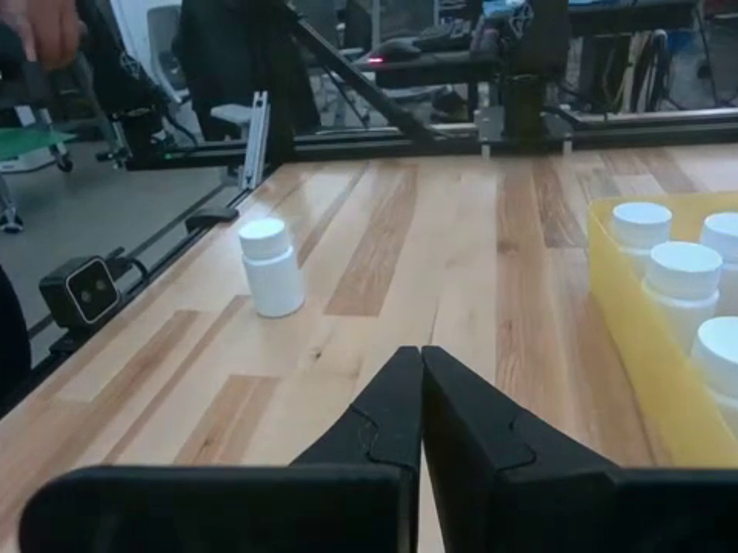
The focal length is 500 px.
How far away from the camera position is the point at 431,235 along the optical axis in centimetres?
49.7

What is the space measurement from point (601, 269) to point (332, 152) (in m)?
0.502

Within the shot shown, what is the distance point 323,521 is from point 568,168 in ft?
2.157

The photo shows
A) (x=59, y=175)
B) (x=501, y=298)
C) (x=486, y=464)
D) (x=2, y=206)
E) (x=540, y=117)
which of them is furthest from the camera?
(x=59, y=175)

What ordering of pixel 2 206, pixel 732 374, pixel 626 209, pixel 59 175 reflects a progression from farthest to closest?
pixel 59 175 → pixel 2 206 → pixel 626 209 → pixel 732 374

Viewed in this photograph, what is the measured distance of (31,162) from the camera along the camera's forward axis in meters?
4.019

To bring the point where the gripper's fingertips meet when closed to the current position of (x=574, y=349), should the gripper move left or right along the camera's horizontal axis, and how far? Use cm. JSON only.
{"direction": "right", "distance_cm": 12.4}

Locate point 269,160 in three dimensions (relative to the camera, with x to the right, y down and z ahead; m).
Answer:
(-0.149, -0.176, 0.757)

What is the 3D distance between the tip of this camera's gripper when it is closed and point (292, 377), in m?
0.239

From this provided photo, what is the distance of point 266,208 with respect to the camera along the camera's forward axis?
61.8cm

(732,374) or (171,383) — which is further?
(171,383)

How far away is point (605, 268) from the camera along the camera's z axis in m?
0.337

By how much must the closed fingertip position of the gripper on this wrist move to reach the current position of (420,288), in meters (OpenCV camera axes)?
(0.031, -0.010, 0.306)

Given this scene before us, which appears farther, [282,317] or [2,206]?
[2,206]

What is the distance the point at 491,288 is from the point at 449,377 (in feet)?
1.070

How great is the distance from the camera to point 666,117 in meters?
0.697

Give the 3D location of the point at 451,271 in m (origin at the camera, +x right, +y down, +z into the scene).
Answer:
(0.072, -0.005, 0.432)

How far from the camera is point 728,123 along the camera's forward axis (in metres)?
0.647

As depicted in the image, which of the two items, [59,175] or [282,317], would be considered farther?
[59,175]

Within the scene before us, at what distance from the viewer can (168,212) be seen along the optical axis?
9.419 feet

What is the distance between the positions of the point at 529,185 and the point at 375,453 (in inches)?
22.57

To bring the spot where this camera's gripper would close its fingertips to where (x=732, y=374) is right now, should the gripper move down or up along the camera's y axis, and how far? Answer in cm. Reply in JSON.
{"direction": "down", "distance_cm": 2.1}

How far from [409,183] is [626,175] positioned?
10.09 inches

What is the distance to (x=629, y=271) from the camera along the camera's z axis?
282mm

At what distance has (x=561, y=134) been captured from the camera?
0.668 m

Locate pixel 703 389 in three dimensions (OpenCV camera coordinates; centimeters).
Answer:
(13.3, 4.5, 19.5)

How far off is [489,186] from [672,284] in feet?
1.141
